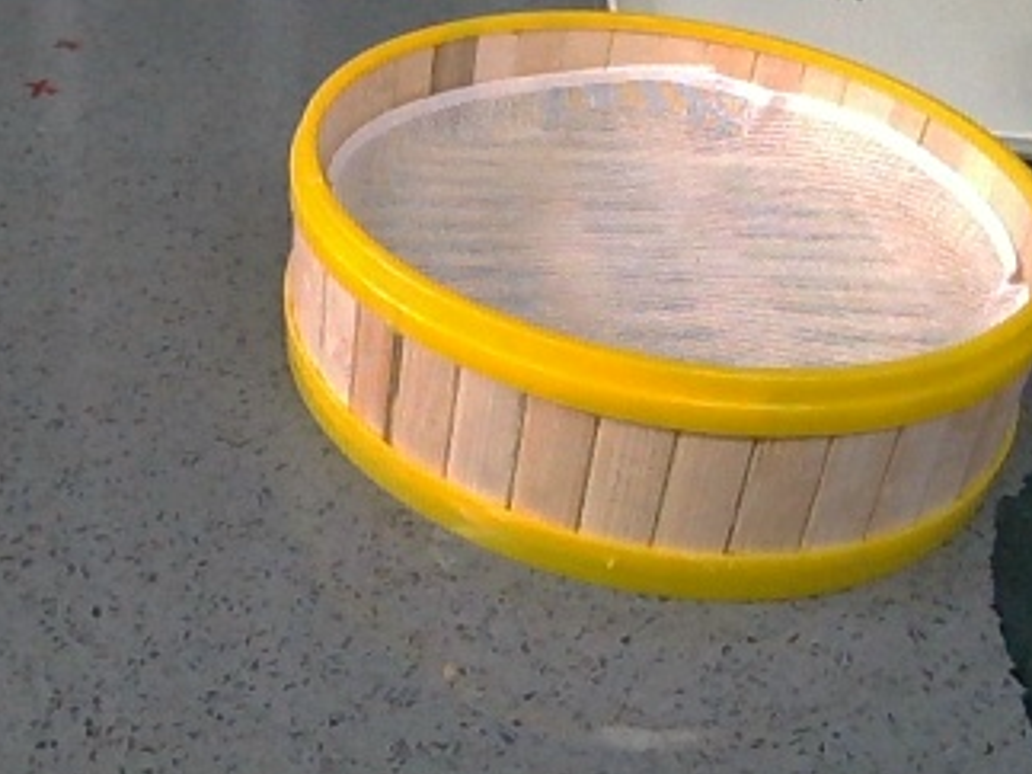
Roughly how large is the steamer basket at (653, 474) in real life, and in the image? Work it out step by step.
Real size ≈ 18.4 cm
Opposite edges: (294, 219), (1020, 387)
Size in pixels = √((1020 − 294)² + (387 − 219)²) = 745 px
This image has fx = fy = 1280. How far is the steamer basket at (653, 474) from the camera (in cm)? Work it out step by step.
Depth = focal length × real size ÷ size in pixels = 1280 × 18.4 ÷ 745 = 31.6 cm
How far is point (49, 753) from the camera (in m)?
0.27
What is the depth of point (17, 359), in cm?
37.8
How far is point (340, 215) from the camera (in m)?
0.33
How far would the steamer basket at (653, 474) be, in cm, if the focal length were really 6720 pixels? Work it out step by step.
Depth = focal length × real size ÷ size in pixels = 6720 × 18.4 ÷ 745 = 166.0 cm
